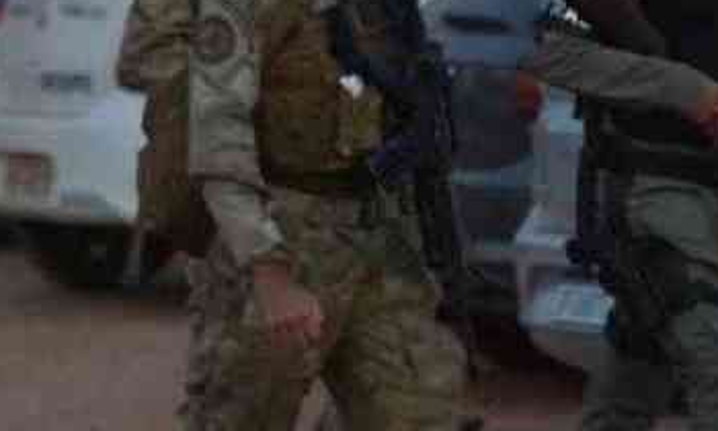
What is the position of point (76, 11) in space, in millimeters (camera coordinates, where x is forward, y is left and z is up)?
(28216, 961, 696)

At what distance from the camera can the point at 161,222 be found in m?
14.3

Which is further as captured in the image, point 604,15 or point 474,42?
point 474,42

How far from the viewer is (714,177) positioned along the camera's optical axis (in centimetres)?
1621

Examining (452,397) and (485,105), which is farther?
(485,105)

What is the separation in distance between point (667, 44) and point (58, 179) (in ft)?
38.9

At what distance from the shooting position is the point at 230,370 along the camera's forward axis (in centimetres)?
1433

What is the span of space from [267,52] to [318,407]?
9635mm

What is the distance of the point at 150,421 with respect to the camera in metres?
23.3

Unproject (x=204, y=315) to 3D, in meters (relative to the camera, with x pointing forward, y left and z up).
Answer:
(14.49, 0.27, -0.17)

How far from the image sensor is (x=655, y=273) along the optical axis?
16.1 m

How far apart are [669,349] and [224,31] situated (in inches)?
104

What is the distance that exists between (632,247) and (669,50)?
1.32 ft

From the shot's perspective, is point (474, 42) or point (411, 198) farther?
point (474, 42)

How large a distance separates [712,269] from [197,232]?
2103 mm

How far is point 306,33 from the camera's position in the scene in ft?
46.2

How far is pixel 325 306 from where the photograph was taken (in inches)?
558

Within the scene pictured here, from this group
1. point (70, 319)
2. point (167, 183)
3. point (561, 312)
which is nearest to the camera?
point (167, 183)

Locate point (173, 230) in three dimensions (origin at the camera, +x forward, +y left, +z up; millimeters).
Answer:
(14303, 321, -27)

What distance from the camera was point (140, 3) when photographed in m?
14.4

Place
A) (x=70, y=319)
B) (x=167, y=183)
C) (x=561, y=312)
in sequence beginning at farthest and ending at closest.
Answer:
(x=70, y=319) → (x=561, y=312) → (x=167, y=183)

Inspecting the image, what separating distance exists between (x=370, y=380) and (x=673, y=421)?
352 inches

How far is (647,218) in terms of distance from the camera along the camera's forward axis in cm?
1621
